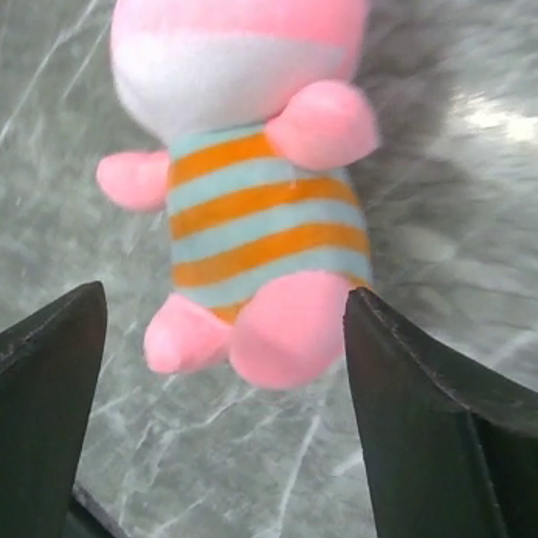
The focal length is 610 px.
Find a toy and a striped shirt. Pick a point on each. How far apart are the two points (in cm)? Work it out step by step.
Toy: pixel (236, 34), depth ≈ 18.9 cm
Striped shirt: pixel (256, 219), depth ≈ 20.3 cm
Difference across the image ≈ 5.8 cm
Depth difference = 20.3 − 18.9 = 1.4 cm
Distance = √(difference across the image² + depth difference²) = √(5.8² + 1.4²) = 6.0 cm
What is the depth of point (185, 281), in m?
0.228
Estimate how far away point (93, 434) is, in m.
0.334
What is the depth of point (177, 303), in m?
0.235
